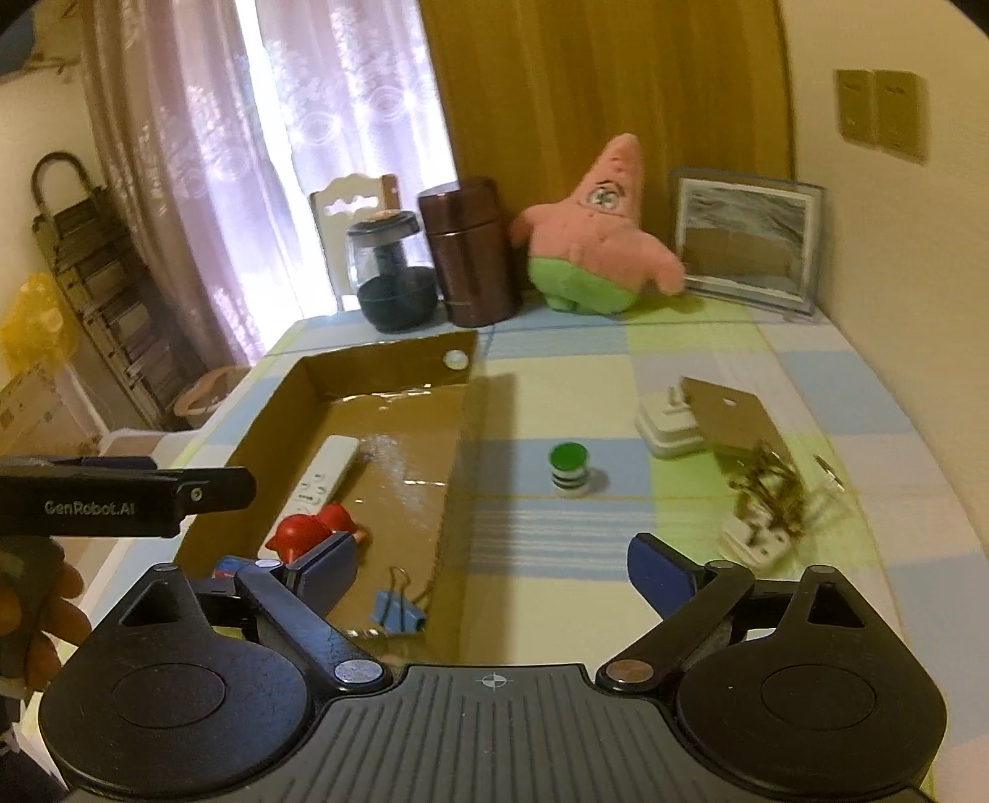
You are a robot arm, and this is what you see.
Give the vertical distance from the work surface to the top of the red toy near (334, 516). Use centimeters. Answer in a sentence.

Its top is 3.2 centimetres up.

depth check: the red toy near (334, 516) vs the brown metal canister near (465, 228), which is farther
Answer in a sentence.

The brown metal canister sits farther back.

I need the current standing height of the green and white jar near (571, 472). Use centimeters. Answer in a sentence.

It stands 3.0 centimetres high.

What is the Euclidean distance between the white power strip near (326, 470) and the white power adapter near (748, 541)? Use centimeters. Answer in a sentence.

My estimate is 35.3 centimetres.

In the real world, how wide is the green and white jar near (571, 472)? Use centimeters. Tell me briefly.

About 2.9 centimetres across.

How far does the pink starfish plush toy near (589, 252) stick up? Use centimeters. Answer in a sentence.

I'd say 20.4 centimetres.

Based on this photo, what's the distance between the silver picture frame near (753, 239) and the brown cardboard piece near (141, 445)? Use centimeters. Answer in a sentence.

I'd say 157.7 centimetres.

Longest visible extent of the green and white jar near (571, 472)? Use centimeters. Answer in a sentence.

I make the green and white jar near (571, 472) about 4.4 centimetres.

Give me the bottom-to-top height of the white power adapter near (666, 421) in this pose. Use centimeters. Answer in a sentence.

Its top is 3.5 centimetres up.

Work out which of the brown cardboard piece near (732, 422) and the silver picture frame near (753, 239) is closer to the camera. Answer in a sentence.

The brown cardboard piece is in front.

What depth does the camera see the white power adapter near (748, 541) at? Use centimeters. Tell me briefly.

Around 26.4 centimetres.

